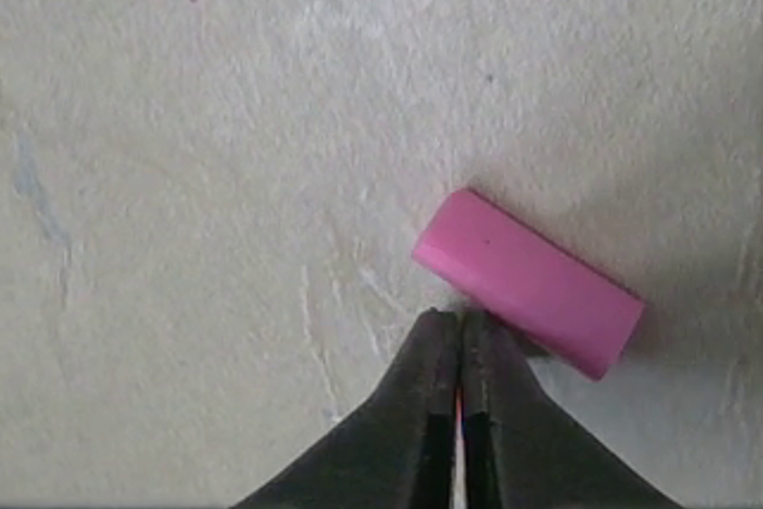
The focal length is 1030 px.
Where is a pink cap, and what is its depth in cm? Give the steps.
Pixel: (531, 286)
Edges: (430, 218), (627, 347)
Size in the image = √((627 - 430)² + (347 - 218)²) = 235 px
Actual size ≈ 3.2 cm
Depth = focal length × actual size / size in the image = 1030 × 3.2 / 235 = 14.0 cm
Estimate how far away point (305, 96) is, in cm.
14.4
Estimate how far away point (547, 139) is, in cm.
13.4
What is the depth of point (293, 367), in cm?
16.9
